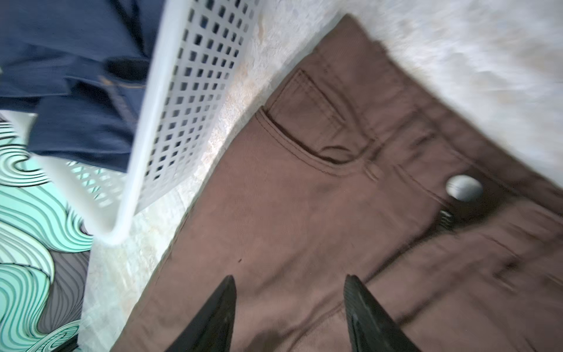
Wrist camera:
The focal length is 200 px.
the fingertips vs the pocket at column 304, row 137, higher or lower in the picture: lower
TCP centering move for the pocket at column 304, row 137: 0.6 in to the right, 1.3 in up
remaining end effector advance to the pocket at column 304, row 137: 4.5 in
